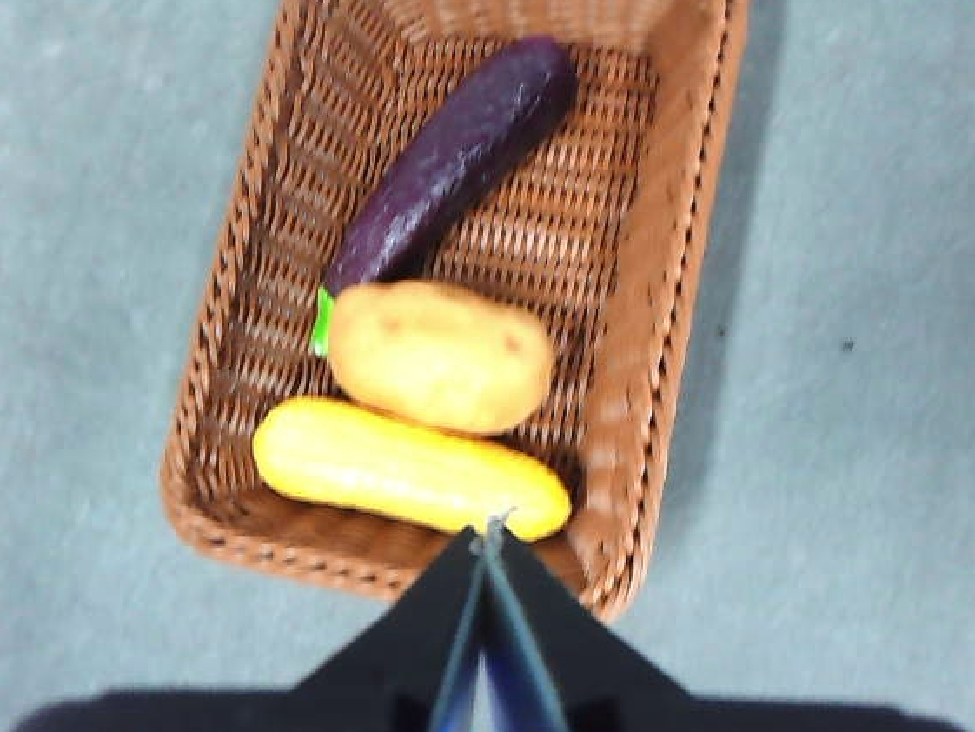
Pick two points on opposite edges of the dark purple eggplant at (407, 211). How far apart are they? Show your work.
Actual size ≈ 15.2 cm
Opposite edges: (318, 305), (564, 47)
Size in pixels = √((564 − 318)² + (305 − 47)²) = 356 px
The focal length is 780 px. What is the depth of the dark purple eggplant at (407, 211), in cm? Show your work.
Distance from the camera = focal length × actual size / size in pixels = 780 × 15.2 / 356 = 33.3 cm
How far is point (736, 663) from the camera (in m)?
0.327
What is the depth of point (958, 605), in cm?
32.0
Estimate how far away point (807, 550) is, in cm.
33.1
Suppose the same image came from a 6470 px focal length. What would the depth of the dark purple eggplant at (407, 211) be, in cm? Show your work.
Distance from the camera = focal length × actual size / size in pixels = 6470 × 15.2 / 356 = 276.2 cm
